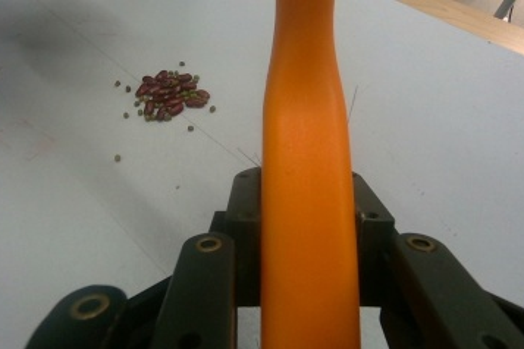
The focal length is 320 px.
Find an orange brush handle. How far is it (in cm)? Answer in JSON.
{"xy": [308, 260], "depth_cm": 7.2}
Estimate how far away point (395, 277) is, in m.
0.07
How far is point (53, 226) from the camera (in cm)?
20.6
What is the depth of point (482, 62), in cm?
32.1
